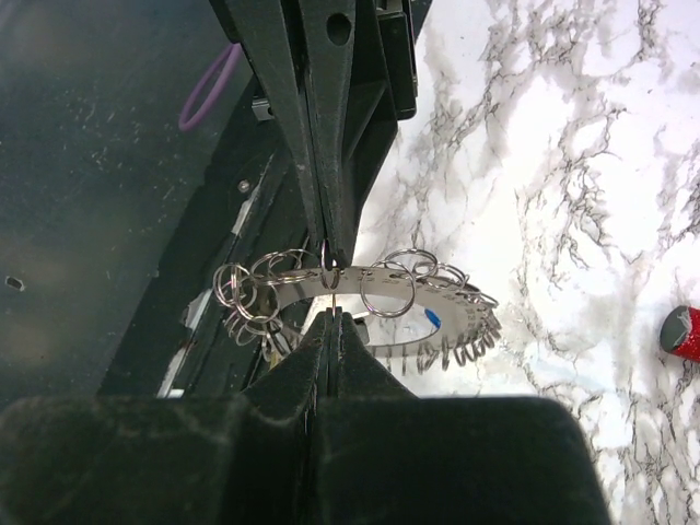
(1) Which object has the greater depth, the surface at <352, 121> or the surface at <147, 266>?
Solution: The surface at <147, 266>.
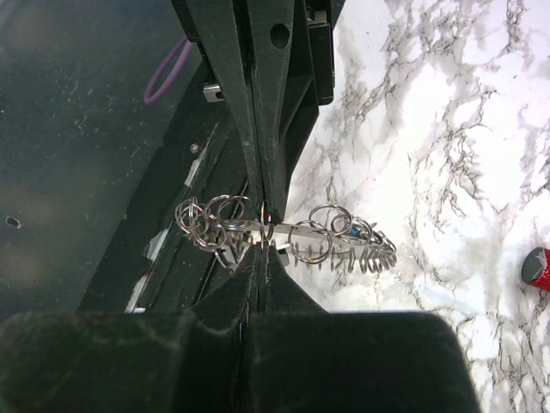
(2) Which object has the greater depth, the surface at <488, 311> or the surface at <442, 98>?
Solution: The surface at <442, 98>.
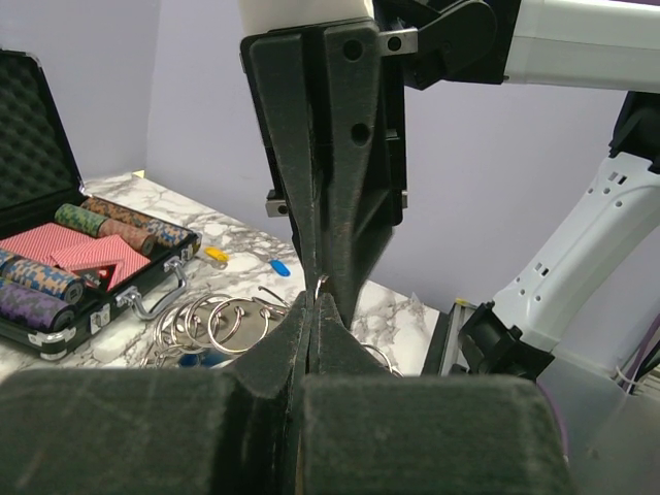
(3) Which object has the greater depth, the surface at <50, 21> or the surface at <60, 318>?
Solution: The surface at <50, 21>.
